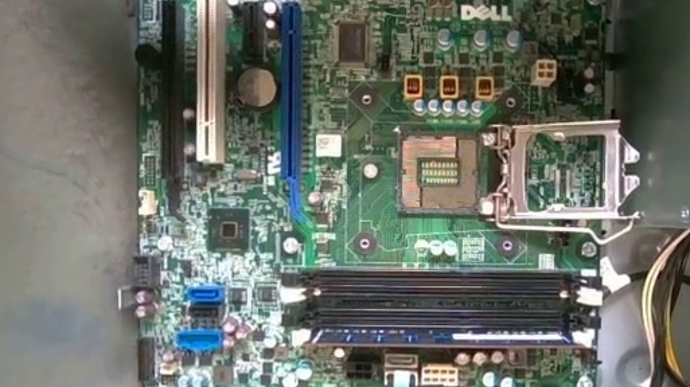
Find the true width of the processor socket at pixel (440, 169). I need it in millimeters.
About 41mm, judging by the image.
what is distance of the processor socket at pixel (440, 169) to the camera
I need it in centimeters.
Roughly 28.0cm.
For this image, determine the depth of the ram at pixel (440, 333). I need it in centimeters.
Estimated at 27.2cm.
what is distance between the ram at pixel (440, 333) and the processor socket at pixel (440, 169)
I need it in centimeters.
About 8.5cm.
